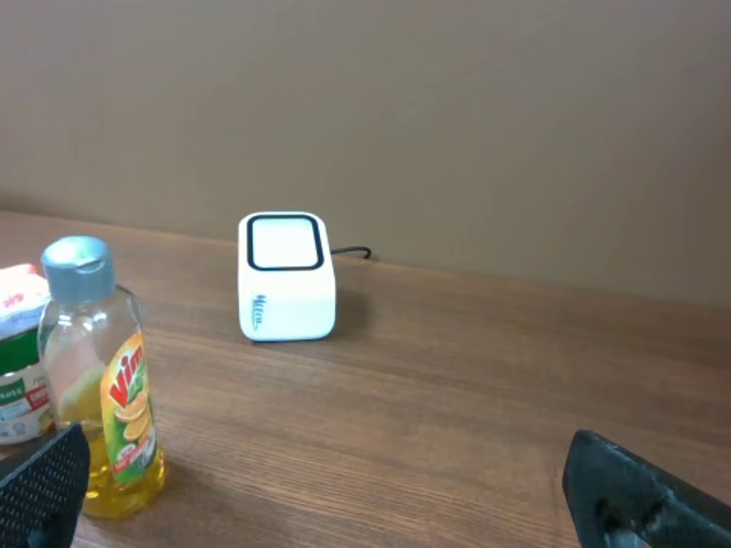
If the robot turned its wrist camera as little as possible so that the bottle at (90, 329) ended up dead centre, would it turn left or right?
left

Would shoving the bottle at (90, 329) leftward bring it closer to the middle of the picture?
no

